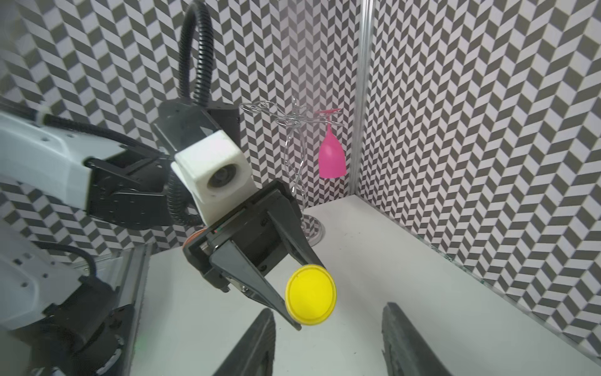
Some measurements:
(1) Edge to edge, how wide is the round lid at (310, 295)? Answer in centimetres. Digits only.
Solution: 3.3
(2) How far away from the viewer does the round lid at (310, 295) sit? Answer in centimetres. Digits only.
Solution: 13.3
